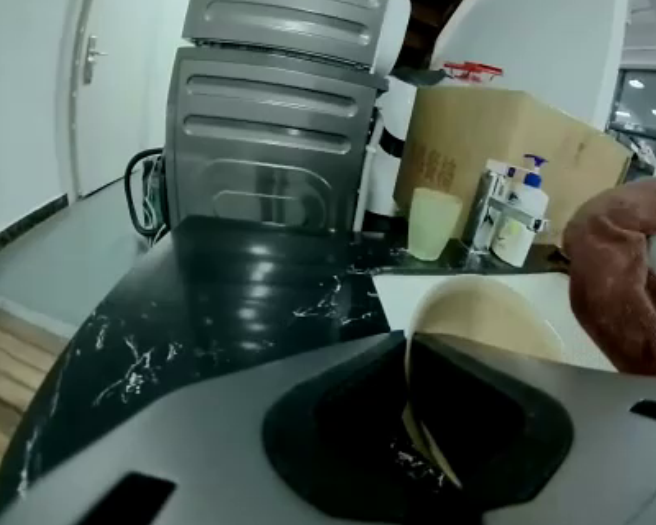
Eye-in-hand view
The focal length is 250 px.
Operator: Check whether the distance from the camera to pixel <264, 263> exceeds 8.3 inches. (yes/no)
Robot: yes
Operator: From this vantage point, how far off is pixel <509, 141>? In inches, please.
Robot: It's roughly 13.5 inches from the lens.
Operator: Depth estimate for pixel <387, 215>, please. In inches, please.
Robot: It's about 49.7 inches away.
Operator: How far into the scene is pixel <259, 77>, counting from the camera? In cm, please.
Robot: 48.7 centimeters.
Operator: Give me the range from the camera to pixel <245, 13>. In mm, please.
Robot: Around 401 millimeters.
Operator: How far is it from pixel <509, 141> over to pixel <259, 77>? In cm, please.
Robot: About 56.4 centimeters apart.
